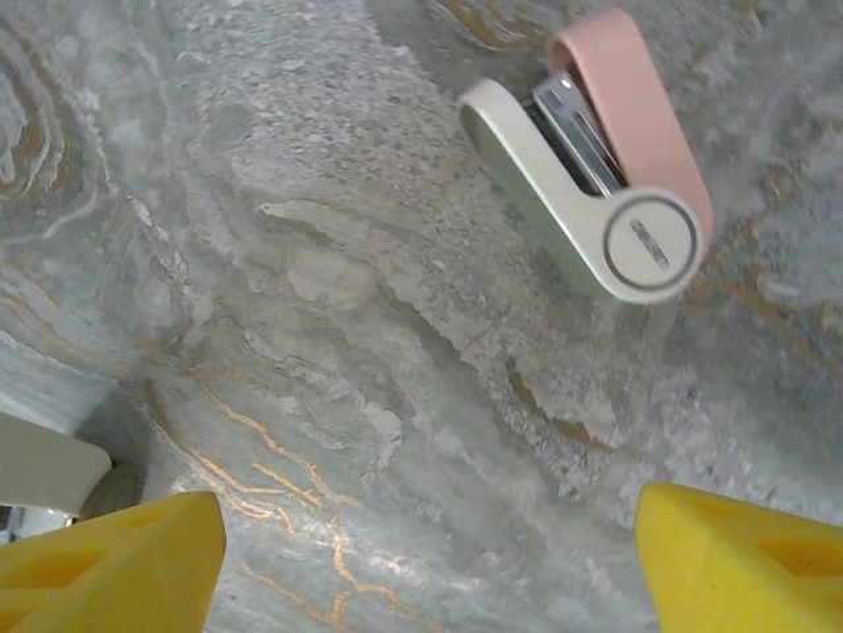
With respect to the fingers, the stapler near x=593, y=158 is located on the right.
Along the gripper's pointing direction, the stapler near x=593, y=158 lies ahead of the fingertips by 5.2 centimetres.
The up/down offset of the stapler near x=593, y=158 from the tool axis, in the tool frame, is 5.5 centimetres up.
